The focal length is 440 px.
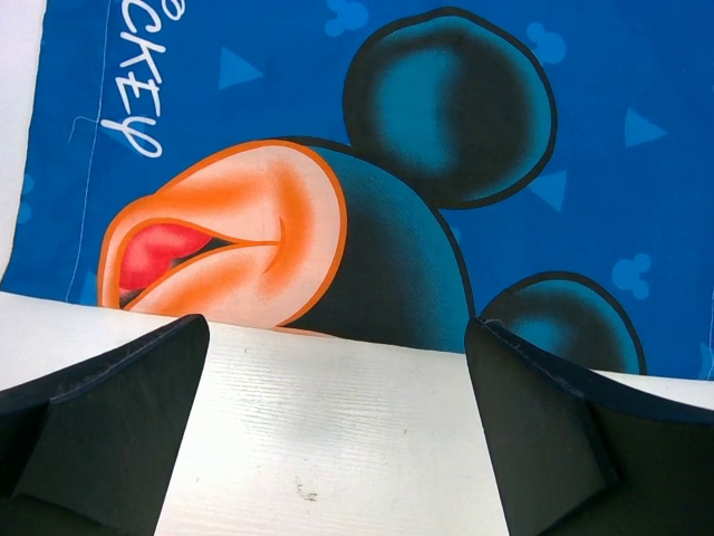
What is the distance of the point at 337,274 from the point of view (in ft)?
1.052

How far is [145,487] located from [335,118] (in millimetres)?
274

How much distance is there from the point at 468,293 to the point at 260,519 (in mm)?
227

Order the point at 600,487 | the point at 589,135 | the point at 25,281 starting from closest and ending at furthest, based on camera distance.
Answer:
the point at 600,487 < the point at 25,281 < the point at 589,135

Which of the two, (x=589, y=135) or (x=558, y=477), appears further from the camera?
(x=589, y=135)

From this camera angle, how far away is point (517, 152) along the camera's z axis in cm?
32.7

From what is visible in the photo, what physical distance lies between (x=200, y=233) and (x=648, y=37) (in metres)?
0.375

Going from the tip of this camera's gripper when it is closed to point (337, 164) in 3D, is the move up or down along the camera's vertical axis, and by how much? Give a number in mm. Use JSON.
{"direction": "up", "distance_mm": 98}

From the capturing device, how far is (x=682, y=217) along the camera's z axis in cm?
33.8

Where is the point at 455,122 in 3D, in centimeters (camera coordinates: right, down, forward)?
(7.7, -11.4, 32.5)

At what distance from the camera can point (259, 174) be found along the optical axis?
317mm

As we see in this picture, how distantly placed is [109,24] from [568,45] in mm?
342

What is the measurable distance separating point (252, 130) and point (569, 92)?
24.2 cm

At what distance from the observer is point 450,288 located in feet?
1.066

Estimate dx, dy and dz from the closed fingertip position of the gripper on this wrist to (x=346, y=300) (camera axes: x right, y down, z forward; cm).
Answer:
(0.1, 0.2, 17.1)

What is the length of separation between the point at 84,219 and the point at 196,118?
0.356ft

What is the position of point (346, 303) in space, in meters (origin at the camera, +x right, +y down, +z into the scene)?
(-0.004, 0.021, 0.321)

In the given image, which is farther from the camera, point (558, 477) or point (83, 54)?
point (83, 54)

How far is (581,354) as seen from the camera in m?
0.332

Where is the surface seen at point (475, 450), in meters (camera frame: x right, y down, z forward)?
(0.094, 0.133, 0.330)

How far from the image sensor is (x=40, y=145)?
0.309 meters

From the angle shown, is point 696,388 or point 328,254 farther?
point 696,388

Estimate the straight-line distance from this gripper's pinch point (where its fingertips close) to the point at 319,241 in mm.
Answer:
176

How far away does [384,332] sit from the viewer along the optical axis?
32.2 cm

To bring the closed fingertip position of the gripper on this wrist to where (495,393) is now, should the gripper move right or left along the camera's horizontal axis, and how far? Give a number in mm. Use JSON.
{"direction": "right", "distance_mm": 45}

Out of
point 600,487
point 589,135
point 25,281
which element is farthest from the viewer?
point 589,135

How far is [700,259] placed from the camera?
1.114 ft
